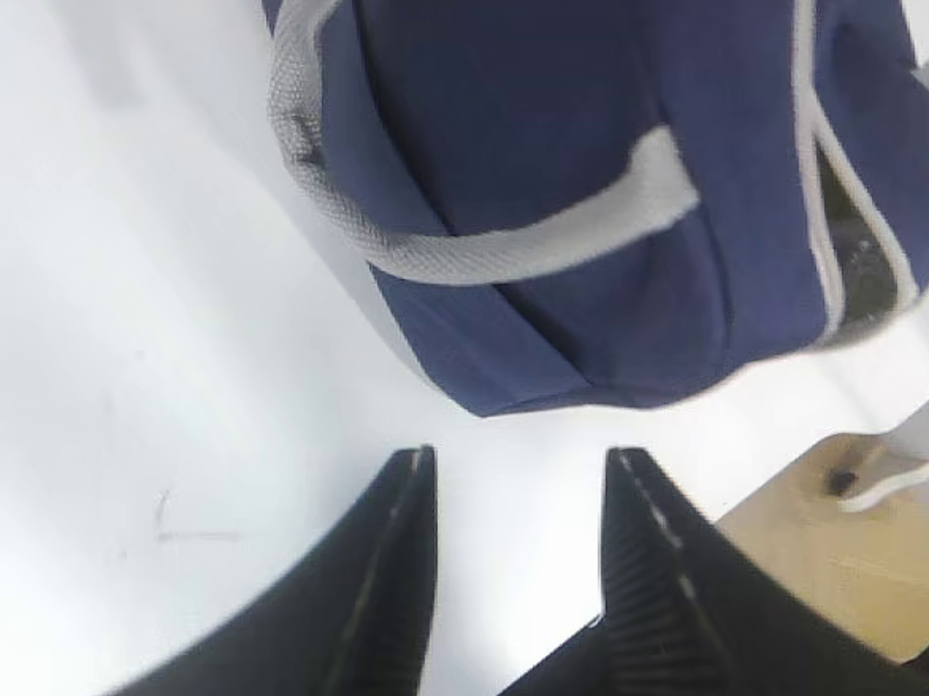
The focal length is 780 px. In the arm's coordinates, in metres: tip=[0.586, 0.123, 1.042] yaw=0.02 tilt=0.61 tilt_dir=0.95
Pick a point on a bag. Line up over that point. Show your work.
Bag: at (628, 173)
Where the gripper would land: (298, 434)
Gap right in the image ≈ 0.044 m
Gap up in the image ≈ 0.072 m
Image right, in the arm's axes = (cos(yaw), sin(yaw)) = (cos(0.02), sin(0.02)) = (1.000, 0.020)
Image up, in the arm's axes = (-sin(yaw), cos(yaw)) = (-0.020, 1.000)
Move = gap right · image right + gap up · image up = 0.044 · (1.000, 0.020) + 0.072 · (-0.020, 1.000) = (0.043, 0.073) m
Target = tip + move = (0.586, 0.123) + (0.043, 0.073) = (0.629, 0.196) m
Distance to move = √(0.043² + 0.073²) = 0.085 m
Lined up to begin with (within 0.02 m)? 0.085 ≥ 0.02, so no
